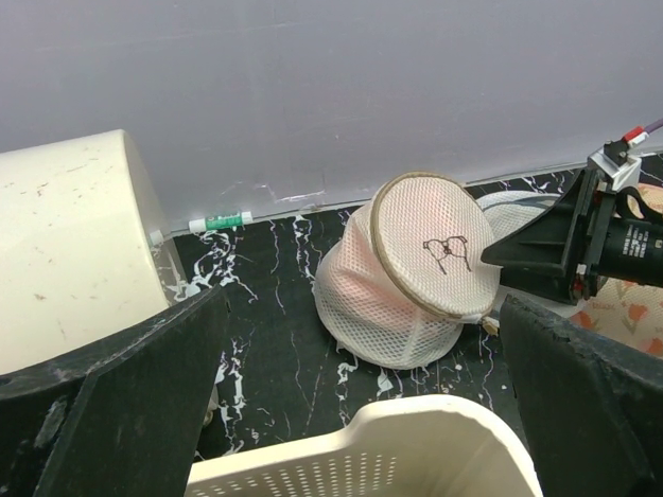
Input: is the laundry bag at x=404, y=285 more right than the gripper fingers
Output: yes
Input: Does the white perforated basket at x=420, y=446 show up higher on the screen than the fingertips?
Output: No.
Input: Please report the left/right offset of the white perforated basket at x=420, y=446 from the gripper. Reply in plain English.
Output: To line the gripper up with the white perforated basket at x=420, y=446, it needs to move 0.04 metres right.
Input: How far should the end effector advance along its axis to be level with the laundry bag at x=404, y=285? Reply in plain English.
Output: Depth-wise, along the approach, the laundry bag at x=404, y=285 lies in front of the fingers by 0.15 metres.
